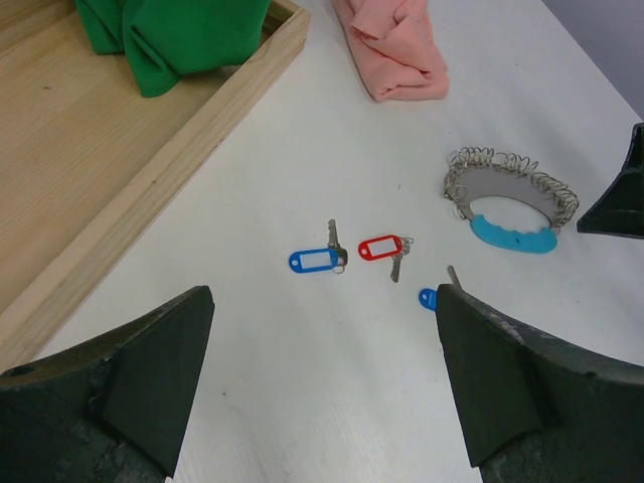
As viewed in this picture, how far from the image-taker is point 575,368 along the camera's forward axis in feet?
0.23

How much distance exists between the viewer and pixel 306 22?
0.46 m

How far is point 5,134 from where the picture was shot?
349 millimetres

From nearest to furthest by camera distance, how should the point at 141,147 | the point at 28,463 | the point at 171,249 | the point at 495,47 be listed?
the point at 28,463 → the point at 171,249 → the point at 141,147 → the point at 495,47

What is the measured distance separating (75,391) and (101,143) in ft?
1.20

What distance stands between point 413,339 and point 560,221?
269mm

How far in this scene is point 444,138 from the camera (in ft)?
1.65

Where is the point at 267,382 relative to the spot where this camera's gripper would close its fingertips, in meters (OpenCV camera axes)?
(-0.048, 0.098, 0.175)

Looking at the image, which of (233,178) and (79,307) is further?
(233,178)

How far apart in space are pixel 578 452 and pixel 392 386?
11.83 inches

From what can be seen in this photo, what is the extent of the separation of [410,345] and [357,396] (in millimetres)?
71

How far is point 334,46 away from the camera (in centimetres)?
52.0

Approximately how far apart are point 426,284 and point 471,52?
40.2 centimetres

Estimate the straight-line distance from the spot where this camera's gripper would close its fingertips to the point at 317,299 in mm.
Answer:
220

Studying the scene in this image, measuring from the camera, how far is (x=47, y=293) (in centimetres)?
26.3

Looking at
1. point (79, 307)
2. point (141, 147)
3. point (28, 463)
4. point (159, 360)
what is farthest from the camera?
point (141, 147)

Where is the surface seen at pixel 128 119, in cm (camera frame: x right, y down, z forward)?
(-19.9, -12.1, 38.8)

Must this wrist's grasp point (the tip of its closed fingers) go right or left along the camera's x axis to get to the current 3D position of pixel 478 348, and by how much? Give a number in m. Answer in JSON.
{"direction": "right", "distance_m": 0.043}

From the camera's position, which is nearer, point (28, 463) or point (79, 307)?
point (28, 463)

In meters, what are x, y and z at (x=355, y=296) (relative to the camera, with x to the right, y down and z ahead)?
(0.026, 0.053, 0.378)

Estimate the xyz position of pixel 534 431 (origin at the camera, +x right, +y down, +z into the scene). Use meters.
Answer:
(0.041, 0.038, 0.078)

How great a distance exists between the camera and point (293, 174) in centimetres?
41.8

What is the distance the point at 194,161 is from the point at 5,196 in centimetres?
15.6

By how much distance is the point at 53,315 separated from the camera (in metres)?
0.28

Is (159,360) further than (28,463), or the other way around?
(159,360)

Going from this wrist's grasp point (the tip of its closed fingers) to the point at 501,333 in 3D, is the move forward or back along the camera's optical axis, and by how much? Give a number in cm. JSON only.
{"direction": "back", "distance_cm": 5.5}

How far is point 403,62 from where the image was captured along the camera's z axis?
1.593 ft
